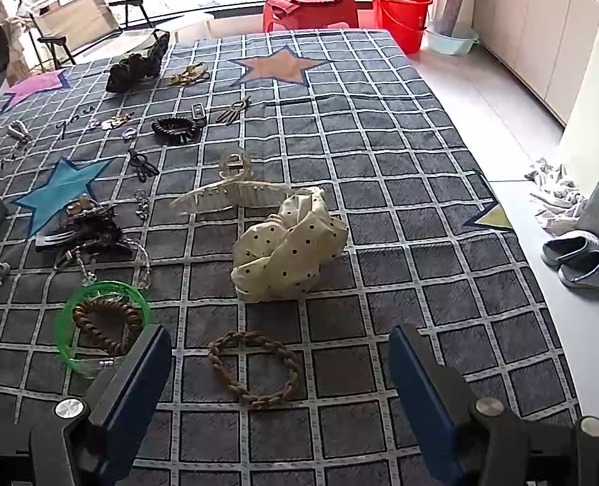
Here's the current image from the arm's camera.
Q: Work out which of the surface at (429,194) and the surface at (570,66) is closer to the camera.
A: the surface at (429,194)
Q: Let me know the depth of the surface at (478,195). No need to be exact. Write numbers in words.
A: thirty-four centimetres
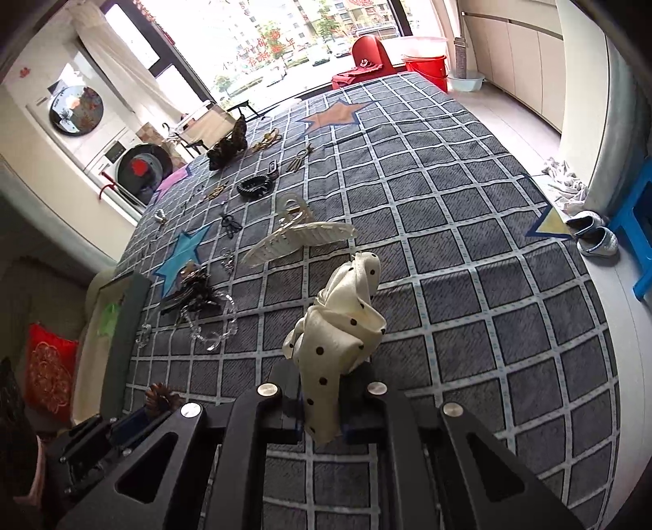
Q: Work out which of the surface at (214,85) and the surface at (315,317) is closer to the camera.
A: the surface at (315,317)
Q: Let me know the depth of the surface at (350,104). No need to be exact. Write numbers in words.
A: thirty-seven centimetres
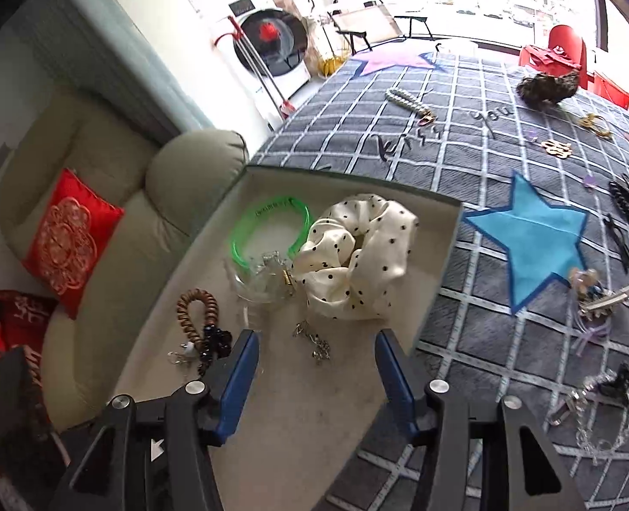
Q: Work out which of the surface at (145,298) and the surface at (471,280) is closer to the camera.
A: the surface at (471,280)
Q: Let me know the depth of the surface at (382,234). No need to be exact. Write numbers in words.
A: thirteen centimetres
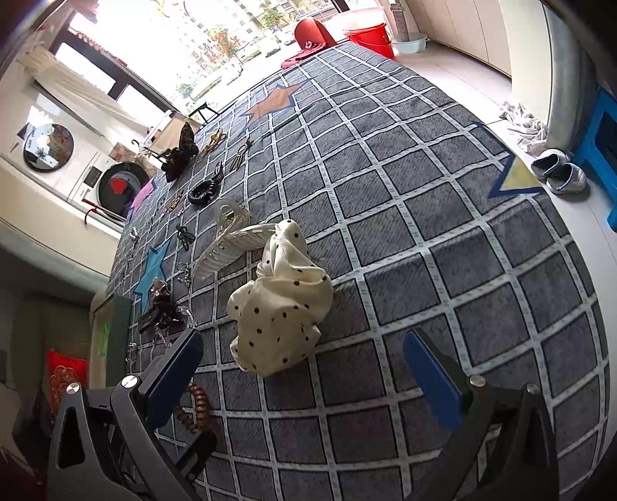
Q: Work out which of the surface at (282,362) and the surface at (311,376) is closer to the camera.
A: the surface at (282,362)
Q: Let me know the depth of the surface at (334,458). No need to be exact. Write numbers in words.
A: ten centimetres
